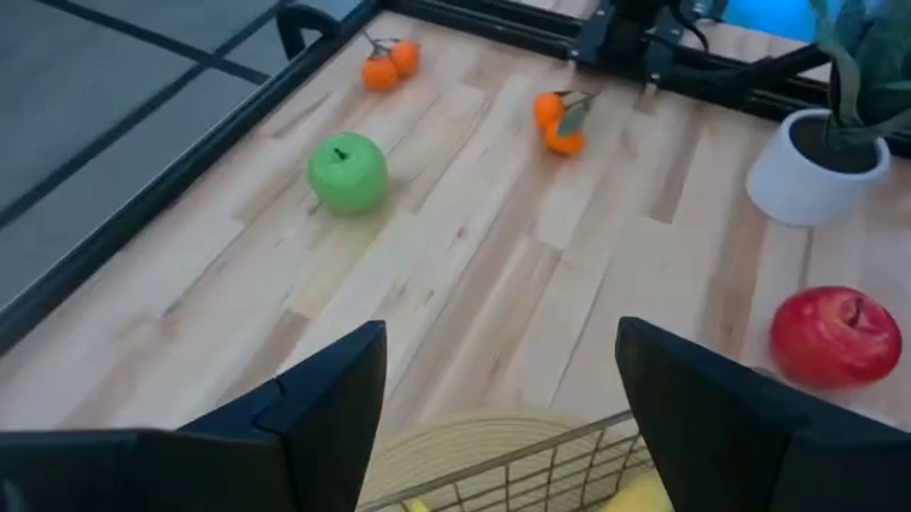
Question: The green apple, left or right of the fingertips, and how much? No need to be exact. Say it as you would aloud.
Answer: Left: one hundred nineteen millimetres

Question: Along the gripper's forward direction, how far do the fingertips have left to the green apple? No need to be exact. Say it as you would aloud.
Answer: Three hundred forty-eight millimetres

